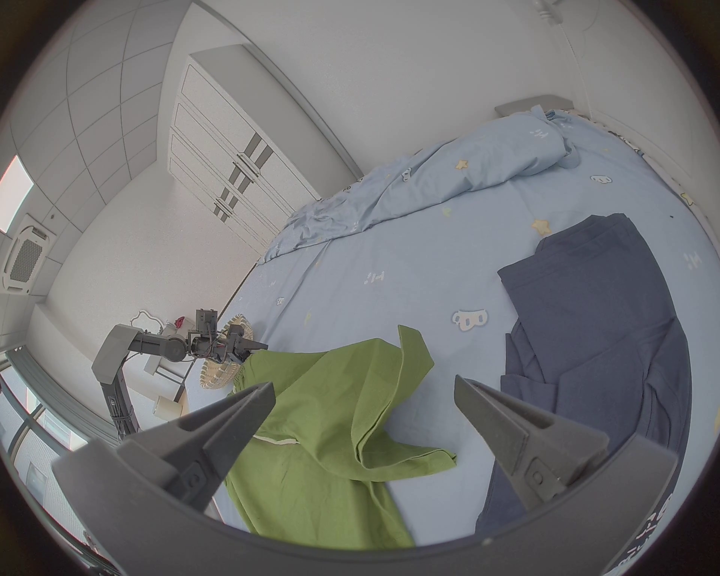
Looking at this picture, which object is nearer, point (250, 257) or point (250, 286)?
point (250, 286)

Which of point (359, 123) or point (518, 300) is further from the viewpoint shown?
point (359, 123)

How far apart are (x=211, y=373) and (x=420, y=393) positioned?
71.9 centimetres

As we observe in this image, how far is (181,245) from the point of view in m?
1.92

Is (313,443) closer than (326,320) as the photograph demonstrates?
Yes

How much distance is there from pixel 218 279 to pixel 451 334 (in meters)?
2.99

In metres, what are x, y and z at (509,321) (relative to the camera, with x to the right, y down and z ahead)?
(0.190, 0.042, 0.206)

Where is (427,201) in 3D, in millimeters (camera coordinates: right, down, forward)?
(181, -229, 471)

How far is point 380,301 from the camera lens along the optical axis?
37.1cm

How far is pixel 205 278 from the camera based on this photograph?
2.28 metres

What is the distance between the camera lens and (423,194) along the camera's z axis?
47.4 cm

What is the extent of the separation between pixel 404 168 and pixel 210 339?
28.95 inches

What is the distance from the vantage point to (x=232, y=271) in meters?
2.40

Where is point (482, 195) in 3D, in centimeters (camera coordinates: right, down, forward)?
(28.7, -21.5, 37.7)

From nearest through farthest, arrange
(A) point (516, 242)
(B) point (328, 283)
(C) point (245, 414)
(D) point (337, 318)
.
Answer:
(C) point (245, 414) < (A) point (516, 242) < (D) point (337, 318) < (B) point (328, 283)

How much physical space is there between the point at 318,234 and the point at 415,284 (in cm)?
57.0

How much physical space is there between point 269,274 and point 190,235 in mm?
2020

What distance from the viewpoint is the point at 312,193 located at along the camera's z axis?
1275mm

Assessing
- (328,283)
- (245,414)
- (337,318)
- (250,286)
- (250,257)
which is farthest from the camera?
(250,257)

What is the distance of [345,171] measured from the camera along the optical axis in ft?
4.84

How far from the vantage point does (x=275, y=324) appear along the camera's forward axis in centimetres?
56.6

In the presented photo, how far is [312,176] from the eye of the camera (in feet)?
4.02

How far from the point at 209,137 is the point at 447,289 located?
6.248 feet
